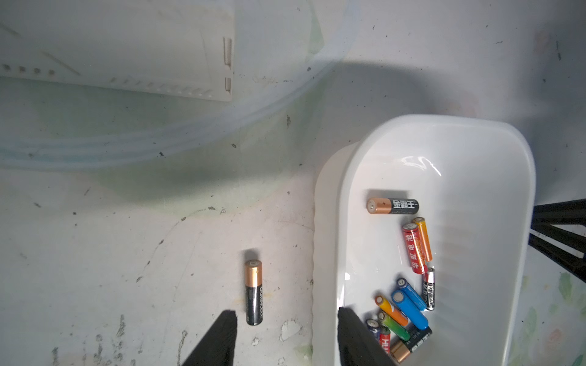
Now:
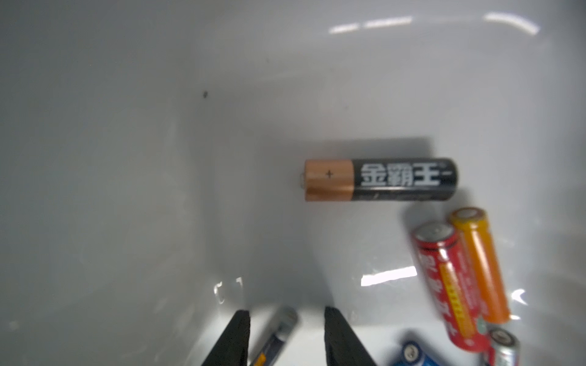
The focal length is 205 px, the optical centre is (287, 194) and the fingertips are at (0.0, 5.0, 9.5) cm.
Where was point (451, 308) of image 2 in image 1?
[416, 256]
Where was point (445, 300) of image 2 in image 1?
[414, 253]
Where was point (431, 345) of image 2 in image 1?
[406, 277]
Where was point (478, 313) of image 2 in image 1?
[423, 257]
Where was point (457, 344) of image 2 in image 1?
[416, 272]
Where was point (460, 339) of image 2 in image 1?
[418, 269]
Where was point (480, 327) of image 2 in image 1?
[424, 263]
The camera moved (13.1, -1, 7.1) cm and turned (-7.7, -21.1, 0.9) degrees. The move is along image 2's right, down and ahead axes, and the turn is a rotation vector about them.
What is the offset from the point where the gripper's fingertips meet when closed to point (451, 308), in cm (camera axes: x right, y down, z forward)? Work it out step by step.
In image 1: (416, 256)
Lens distortion: small
With the camera's turn undone = (416, 256) rotated by (7.7, 21.1, -0.9) degrees = (553, 242)
Parallax in x = 553 - 451 = 102 px
Pixels from centre = 553 - 287 = 266 px
Depth = (focal length * move right - pixels from centre * move ahead) / parallax = (205 * 13.1 - 266 * 7.1) / 102 = (2685.5 - 1888.6) / 102 = 796.9 / 102 = 7.8 cm
Right of the camera ~ 6.3 cm
Down from the camera ~ 4.1 cm
Offset = (right, down, depth) - fingertips = (6.3, 4.1, 7.8) - (0.0, 5.0, 9.5) = (6.3, -0.9, -1.7) cm
Between the fingers? no
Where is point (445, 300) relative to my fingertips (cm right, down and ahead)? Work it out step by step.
In image 1: (414, 253)
Lens distortion: small
With the camera's turn undone = (414, 253) rotated by (7.7, 21.1, -0.9) degrees = (550, 238)
Parallax in x = 550 - 445 = 105 px
Pixels from centre = 550 - 287 = 263 px
Depth = (focal length * move right - pixels from centre * move ahead) / parallax = (205 * 13.1 - 263 * 7.1) / 105 = (2685.5 - 1867.3) / 105 = 818.2 / 105 = 7.8 cm
Right of the camera ~ 6.1 cm
Down from the camera ~ 3.7 cm
Offset = (right, down, depth) - fingertips = (6.1, 3.7, 7.8) - (0.0, 5.0, 9.5) = (6.1, -1.3, -1.7) cm
Between the fingers? no
